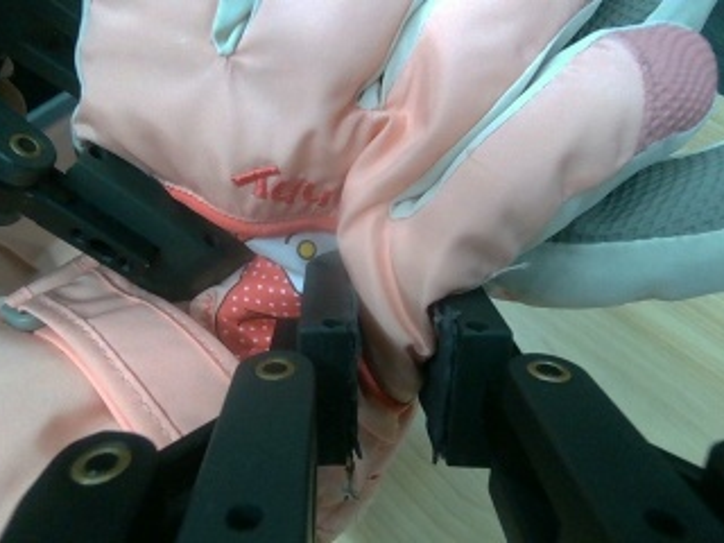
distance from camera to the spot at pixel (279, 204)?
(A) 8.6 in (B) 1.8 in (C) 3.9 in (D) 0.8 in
(C)
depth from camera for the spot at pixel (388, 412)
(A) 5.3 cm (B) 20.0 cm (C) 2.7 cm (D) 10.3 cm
(D)
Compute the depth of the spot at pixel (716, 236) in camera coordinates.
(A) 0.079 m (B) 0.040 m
(A)
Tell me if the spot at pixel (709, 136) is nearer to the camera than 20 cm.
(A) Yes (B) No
(B)
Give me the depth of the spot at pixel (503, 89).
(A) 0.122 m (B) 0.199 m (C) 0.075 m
(C)
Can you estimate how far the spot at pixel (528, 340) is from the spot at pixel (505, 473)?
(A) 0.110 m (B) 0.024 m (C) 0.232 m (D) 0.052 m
(C)
